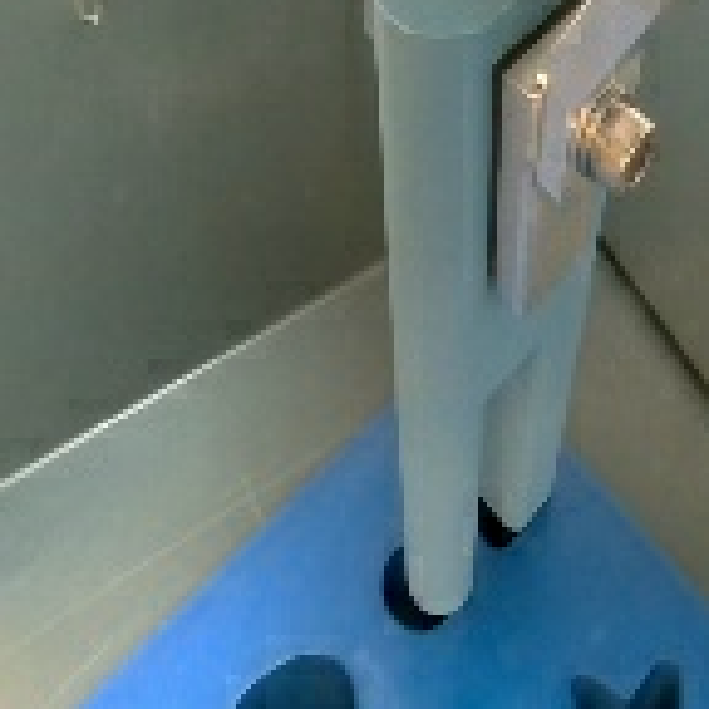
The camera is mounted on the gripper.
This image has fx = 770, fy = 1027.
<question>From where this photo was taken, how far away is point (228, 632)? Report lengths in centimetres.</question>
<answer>22.6</answer>
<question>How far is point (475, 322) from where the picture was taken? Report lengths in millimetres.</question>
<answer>145</answer>
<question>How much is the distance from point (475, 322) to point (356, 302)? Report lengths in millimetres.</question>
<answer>200</answer>
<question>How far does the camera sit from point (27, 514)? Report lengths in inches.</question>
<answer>12.2</answer>
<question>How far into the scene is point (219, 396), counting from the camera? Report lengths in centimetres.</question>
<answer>32.6</answer>
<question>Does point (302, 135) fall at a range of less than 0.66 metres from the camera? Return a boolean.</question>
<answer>true</answer>
